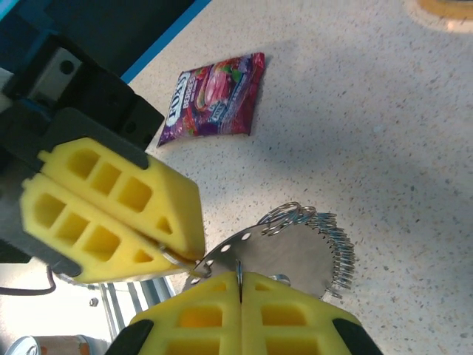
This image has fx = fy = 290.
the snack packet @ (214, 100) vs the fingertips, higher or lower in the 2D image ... higher
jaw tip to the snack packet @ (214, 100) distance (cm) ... 33.1
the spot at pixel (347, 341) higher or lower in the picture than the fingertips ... lower
